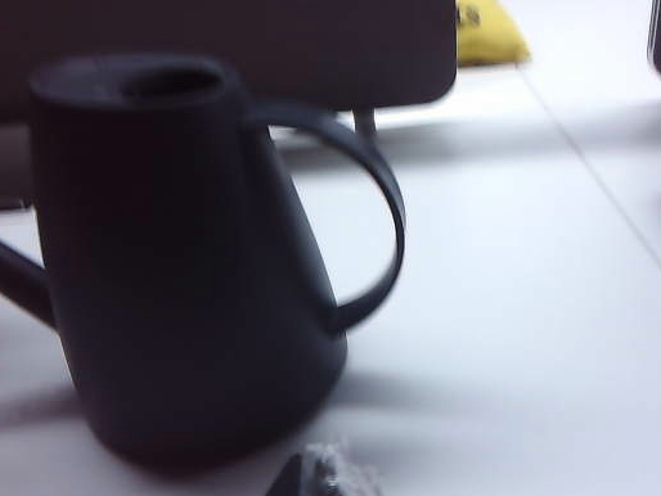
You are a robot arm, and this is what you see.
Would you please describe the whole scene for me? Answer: A dark watering can with a looped handle stands on a bright white surface, with part of its spout showing at the left edge. Behind it is a dark panel-like object with rounded corners, and a yellow item with dark lettering is partly visible at the top. The picture is somewhat blurry, and a thin line crosses the white surface on the right.
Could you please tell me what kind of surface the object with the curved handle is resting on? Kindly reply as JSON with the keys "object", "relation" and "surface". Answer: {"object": "object with the curved handle", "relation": "on", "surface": "white surface"}
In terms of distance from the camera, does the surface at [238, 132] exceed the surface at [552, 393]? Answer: no
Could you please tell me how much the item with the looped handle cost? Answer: I'm sorry, but its price can't be determined from this photo.
